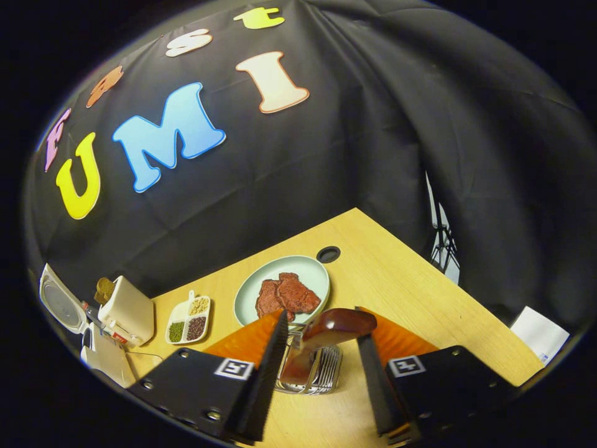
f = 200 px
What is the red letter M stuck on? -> The M is blue; it's on black fabric
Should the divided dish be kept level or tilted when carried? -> Level
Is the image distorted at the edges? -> Yes, strong fisheye distortion
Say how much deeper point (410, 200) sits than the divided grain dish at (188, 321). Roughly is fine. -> 0.22 m
